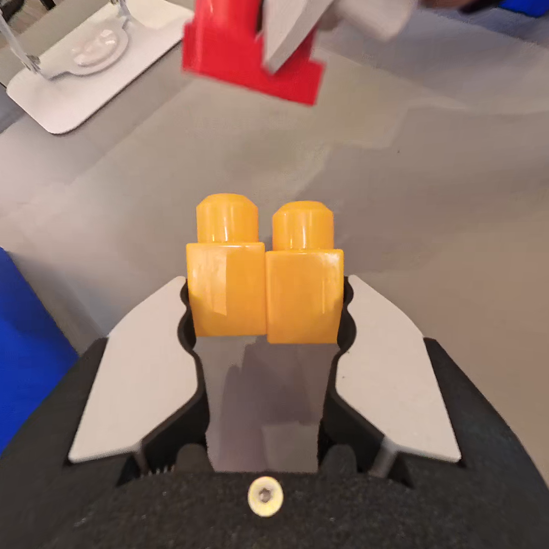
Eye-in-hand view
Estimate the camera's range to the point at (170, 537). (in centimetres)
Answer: Around 4.0 centimetres
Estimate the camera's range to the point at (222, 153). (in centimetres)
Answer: Around 27.4 centimetres
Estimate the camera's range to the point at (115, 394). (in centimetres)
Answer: Around 6.8 centimetres
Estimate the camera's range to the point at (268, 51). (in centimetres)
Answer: Around 13.3 centimetres
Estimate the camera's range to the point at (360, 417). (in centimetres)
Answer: Around 6.3 centimetres
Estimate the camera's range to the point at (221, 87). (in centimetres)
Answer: Around 31.4 centimetres
